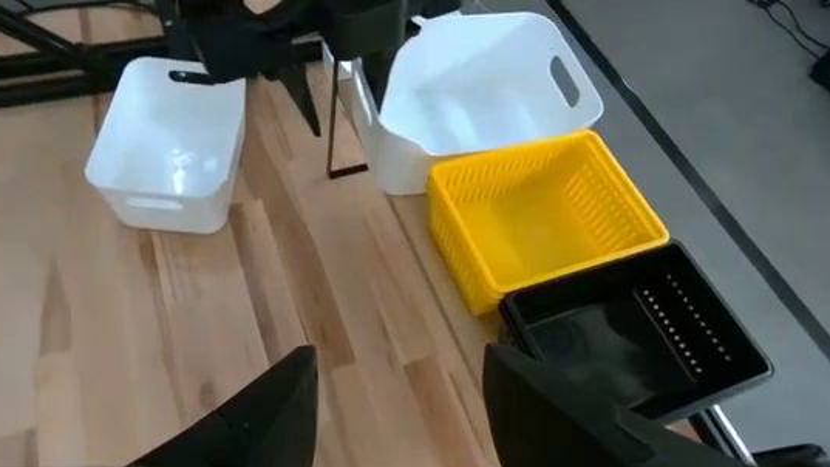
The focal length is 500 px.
If the left and right halves of the photo were swapped, would the part of the black basket at (x=629, y=323) end up in the right half?

No

Where should a robot be, left or right of the yellow basket at (x=540, y=209), to push it away from the side edge of the picture it's nearest?

Right

